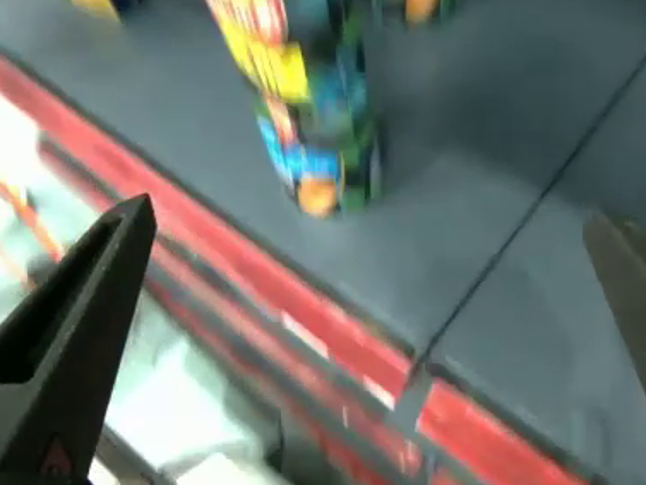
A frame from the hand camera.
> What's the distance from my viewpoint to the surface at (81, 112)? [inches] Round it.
18 in
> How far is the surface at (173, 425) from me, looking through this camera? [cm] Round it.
133 cm
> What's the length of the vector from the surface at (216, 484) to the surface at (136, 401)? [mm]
312 mm
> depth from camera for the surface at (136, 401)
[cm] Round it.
138 cm
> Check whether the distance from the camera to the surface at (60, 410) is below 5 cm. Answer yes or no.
no
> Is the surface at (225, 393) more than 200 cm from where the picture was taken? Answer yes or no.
no
